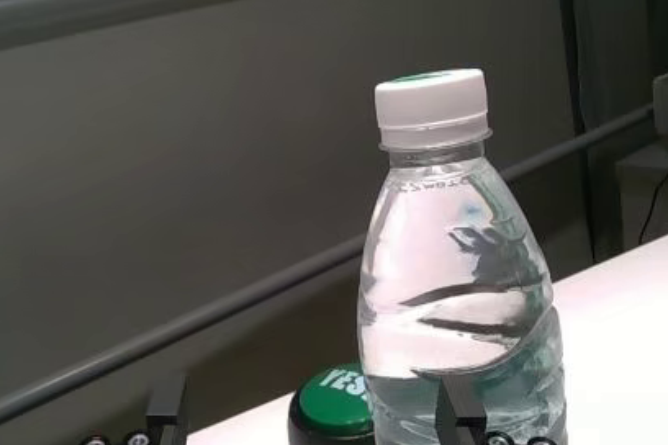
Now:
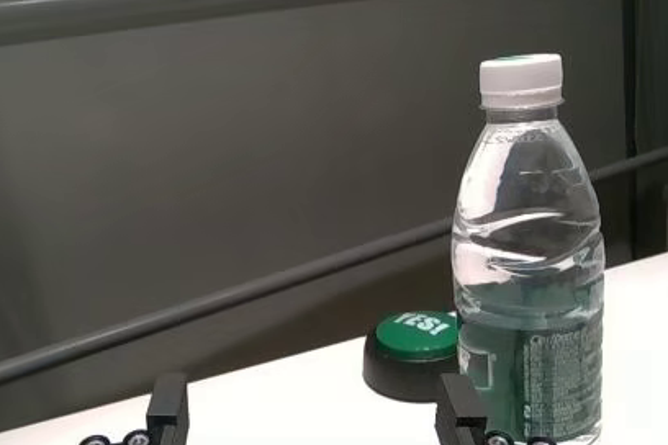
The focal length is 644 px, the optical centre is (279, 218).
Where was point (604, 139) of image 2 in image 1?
[550, 116]
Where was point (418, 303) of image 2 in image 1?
hidden
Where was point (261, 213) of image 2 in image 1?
[192, 234]
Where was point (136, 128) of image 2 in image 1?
[39, 156]
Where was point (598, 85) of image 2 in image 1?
[540, 62]
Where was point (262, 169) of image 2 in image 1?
[189, 186]
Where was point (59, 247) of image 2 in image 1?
out of view
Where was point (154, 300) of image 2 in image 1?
[82, 342]
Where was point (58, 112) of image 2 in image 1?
out of view
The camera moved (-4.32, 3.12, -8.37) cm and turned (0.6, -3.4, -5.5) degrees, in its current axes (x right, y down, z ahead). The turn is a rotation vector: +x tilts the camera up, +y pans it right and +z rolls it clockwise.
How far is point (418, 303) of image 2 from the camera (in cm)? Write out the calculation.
In image 1: hidden, so can't triangulate
Depth ≈ 117.2 cm
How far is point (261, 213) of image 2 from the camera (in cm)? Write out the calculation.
In image 1: (192, 234)
Lens distortion: small
Corrected for the turn = (192, 234) rotated by (-0.6, 3.4, 5.5) degrees = (229, 234)
Shift in x = 229 - 261 = -32 px
Pixels from centre = 229 - 279 = -50 px
Depth = (focal length · move right - pixels from centre · move ahead) / shift = (644 · (-4.32) - (-50) · (-8.37)) / (-32) = (-2782.08 - 418.5) / (-32) = -3200.58 / (-32) = 100.0 cm
